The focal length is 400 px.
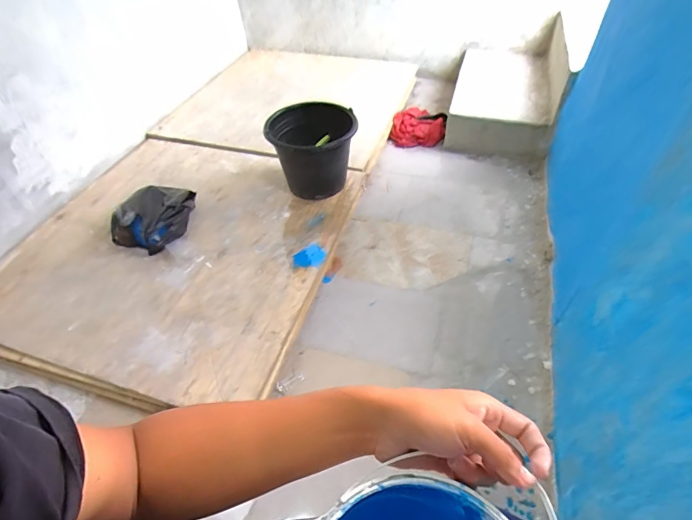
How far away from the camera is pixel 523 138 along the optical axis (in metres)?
1.709

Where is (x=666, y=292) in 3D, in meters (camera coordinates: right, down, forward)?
(0.521, 0.052, 0.655)

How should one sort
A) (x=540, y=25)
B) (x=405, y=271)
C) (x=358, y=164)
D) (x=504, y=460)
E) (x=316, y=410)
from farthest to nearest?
1. (x=540, y=25)
2. (x=358, y=164)
3. (x=405, y=271)
4. (x=316, y=410)
5. (x=504, y=460)

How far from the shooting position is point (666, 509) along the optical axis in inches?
22.03

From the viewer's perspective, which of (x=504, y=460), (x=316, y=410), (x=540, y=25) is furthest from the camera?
(x=540, y=25)

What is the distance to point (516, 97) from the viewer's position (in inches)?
69.69

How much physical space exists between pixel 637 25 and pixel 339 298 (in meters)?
1.076

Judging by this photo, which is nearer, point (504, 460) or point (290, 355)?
point (504, 460)

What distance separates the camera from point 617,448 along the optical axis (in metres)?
0.715

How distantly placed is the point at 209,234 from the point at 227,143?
0.640m

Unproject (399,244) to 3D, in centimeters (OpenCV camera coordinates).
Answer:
(19.8, -5.9, 149.8)

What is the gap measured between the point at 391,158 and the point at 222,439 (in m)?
1.676

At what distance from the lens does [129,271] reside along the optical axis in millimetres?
1321

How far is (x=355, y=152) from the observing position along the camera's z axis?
1.645m

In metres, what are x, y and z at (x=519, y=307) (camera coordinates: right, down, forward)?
(0.551, 0.149, 1.277)

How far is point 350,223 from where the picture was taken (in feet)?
5.091

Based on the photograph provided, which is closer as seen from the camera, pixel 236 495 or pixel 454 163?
pixel 236 495

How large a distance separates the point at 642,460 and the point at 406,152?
1516mm

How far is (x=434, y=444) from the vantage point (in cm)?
31.2

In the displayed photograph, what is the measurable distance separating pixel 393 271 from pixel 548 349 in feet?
1.743

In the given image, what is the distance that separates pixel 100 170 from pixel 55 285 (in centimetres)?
57.0

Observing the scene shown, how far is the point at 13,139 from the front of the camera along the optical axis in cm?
131.7

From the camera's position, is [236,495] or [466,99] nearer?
[236,495]
